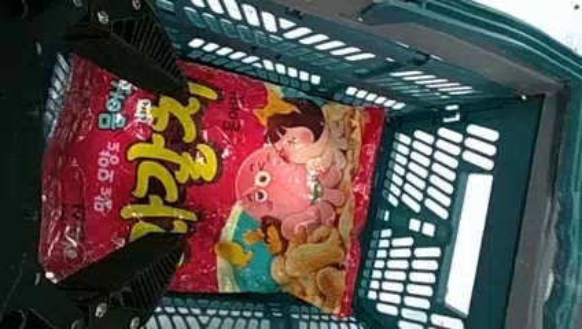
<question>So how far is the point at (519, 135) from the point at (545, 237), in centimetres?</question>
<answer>6.2 centimetres</answer>
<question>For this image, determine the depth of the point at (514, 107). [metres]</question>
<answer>0.184 metres</answer>
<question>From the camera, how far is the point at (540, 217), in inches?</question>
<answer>6.0 inches</answer>
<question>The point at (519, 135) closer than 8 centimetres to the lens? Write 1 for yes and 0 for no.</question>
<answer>0</answer>
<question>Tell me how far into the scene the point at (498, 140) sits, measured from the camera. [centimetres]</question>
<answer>18.9 centimetres</answer>
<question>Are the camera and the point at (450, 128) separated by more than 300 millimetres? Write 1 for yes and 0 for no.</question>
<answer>0</answer>
